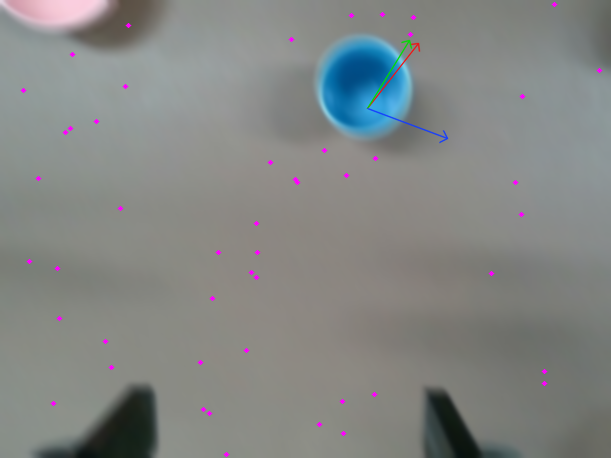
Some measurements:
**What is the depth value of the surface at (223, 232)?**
52.7 centimeters.

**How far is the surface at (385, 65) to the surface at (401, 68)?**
3.4 centimeters.

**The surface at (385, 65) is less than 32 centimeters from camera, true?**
No.

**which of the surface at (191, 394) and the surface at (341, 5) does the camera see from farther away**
The surface at (191, 394).

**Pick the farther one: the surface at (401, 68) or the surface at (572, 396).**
The surface at (572, 396).

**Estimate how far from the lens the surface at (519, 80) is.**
47.4 centimeters.

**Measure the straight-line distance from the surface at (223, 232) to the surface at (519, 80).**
36.2 centimeters.

